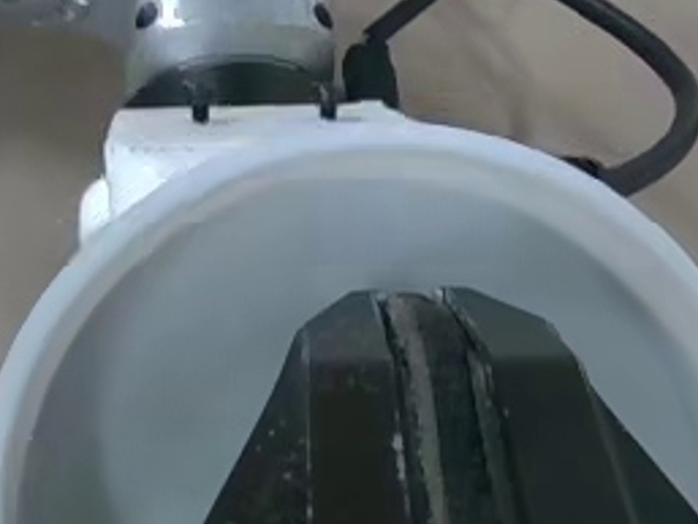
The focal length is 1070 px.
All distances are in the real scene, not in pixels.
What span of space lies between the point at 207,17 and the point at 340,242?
4.67 inches

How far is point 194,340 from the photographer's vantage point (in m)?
0.10

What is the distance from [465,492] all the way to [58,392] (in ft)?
0.14

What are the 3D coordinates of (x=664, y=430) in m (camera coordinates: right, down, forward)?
(0.027, 0.014, 0.093)

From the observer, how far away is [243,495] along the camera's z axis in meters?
0.07

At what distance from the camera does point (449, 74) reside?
291 millimetres

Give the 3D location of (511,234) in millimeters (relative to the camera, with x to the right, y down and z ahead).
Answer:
(14, -2, 95)

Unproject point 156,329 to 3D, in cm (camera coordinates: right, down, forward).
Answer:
(-1.8, 0.6, 9.8)

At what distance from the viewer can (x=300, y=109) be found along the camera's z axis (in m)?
0.20

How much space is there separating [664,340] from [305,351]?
34 millimetres

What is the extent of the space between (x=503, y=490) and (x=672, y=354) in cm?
3.3

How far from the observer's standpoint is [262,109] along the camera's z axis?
0.20 meters

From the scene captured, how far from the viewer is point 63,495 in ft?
0.31

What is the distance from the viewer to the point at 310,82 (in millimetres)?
208

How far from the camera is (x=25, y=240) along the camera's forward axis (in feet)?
0.86

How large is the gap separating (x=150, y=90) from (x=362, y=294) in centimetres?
13.1

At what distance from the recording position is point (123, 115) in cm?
18.5
